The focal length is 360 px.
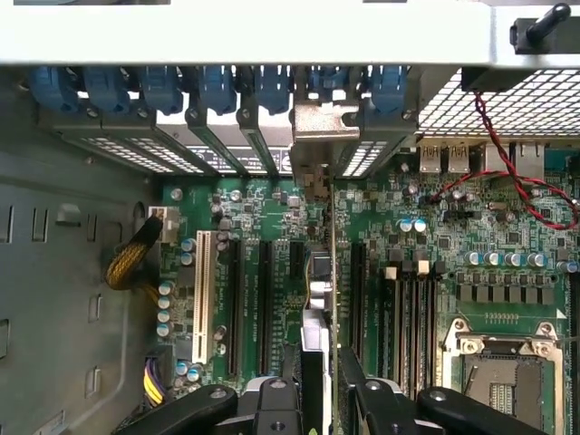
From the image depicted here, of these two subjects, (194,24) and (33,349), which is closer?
(194,24)

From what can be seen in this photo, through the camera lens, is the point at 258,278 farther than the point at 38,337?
Yes

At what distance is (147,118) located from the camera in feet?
0.456

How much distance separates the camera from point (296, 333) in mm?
240

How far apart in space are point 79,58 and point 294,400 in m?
0.112

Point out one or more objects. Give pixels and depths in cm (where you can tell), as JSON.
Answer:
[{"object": "gpu", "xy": [315, 349]}, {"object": "empty processor socket", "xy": [494, 362], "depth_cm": 23.0}]

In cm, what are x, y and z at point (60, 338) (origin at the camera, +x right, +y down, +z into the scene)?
(-10.4, 5.3, 16.0)

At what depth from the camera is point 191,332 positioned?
0.243 metres

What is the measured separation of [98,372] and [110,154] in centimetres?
11.5

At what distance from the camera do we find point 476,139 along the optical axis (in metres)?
0.208

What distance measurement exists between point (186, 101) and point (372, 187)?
0.474 feet

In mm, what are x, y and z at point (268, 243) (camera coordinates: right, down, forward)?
(-13, 14, 235)

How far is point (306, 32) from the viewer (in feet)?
0.309

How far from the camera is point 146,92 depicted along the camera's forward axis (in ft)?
0.413

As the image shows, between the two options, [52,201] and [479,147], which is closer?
[52,201]

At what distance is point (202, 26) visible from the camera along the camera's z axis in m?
0.095

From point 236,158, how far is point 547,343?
230 millimetres

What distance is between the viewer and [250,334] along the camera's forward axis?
24.1cm
